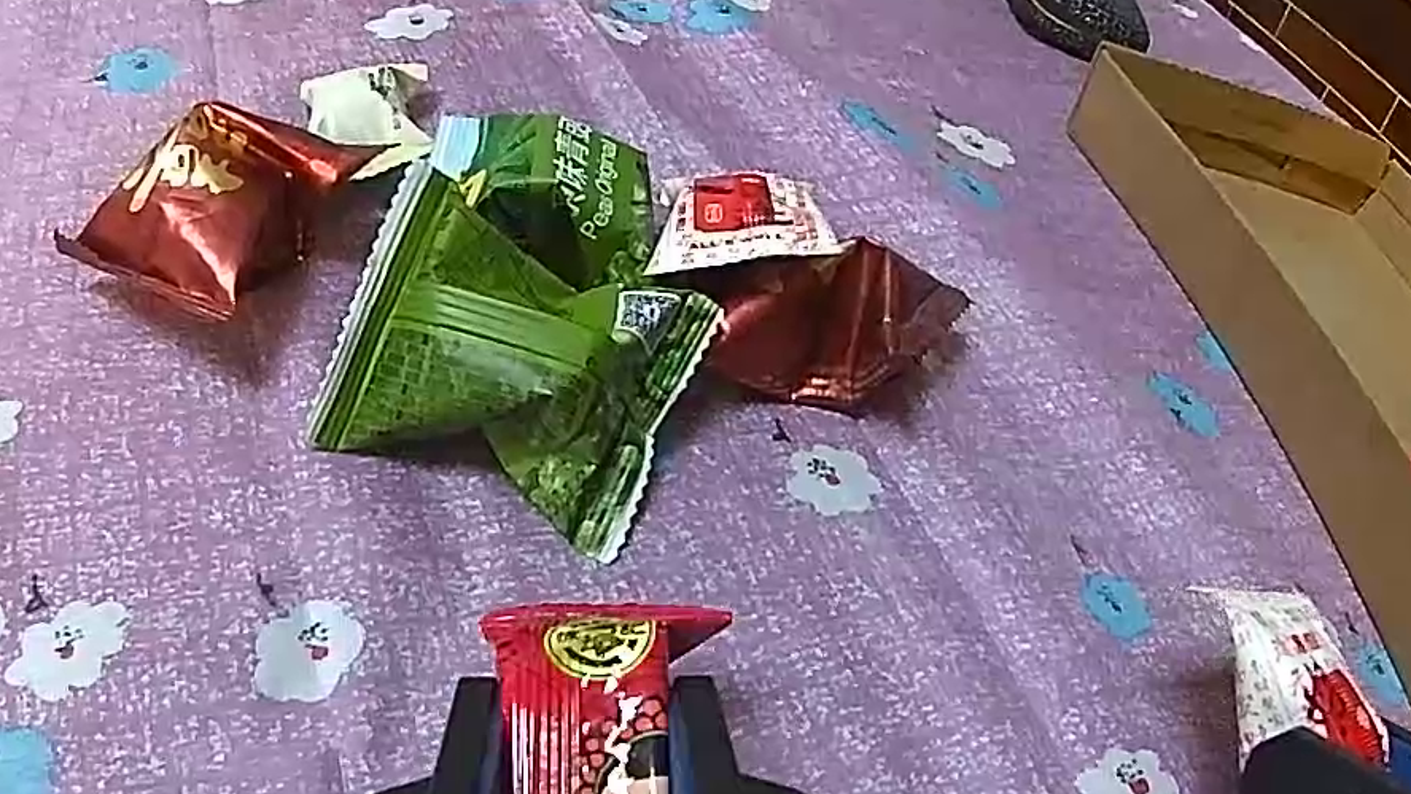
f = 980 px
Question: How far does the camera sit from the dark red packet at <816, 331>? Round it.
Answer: Around 0.19 metres.

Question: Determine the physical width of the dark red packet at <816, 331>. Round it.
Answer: Close to 0.03 metres.

